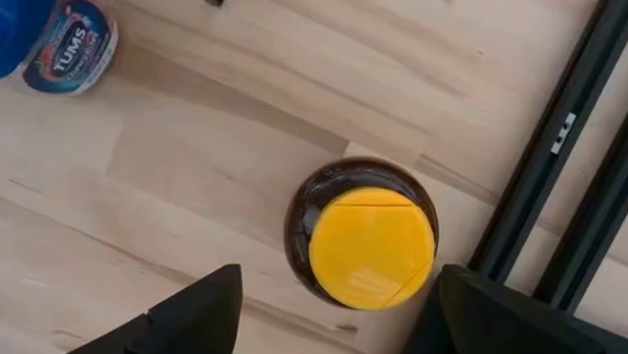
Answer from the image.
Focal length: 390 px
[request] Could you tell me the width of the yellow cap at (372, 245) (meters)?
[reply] Close to 0.047 m.
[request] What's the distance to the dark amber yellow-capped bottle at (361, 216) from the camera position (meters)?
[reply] Roughly 0.145 m from the viewpoint.
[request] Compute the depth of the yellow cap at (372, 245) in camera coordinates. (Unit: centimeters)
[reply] The yellow cap at (372, 245) sits about 14.5 cm away.
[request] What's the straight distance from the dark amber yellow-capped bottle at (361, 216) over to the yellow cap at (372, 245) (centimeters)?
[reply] Somewhere around 1.1 cm.
